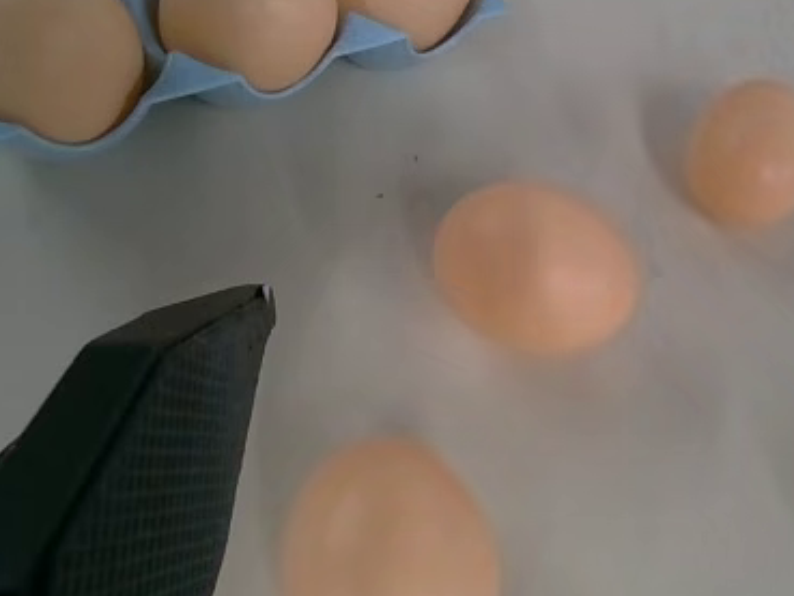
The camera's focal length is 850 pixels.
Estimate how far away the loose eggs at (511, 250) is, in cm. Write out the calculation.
True span: about 4.5 cm
Edges: (453, 204), (614, 333)
Apparent span = sqrt((614 - 453)^2 + (333 - 204)^2) = 206 px
Distance = focal length * true span / apparent span = 850 * 4.5 / 206 = 18.6 cm
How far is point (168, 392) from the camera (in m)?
0.071
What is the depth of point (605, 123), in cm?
25.5
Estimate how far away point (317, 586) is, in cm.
13.1
